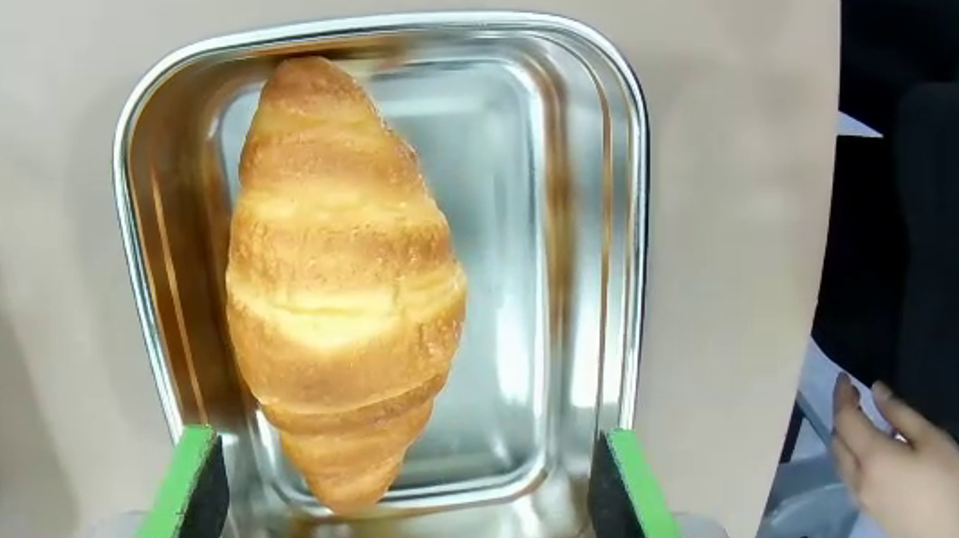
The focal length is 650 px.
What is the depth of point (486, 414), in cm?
23.4
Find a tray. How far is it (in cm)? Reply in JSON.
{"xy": [519, 107], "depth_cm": 19.3}
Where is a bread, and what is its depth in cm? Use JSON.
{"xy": [345, 278], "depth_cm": 16.1}
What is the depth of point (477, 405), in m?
0.233
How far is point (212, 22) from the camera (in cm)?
18.3
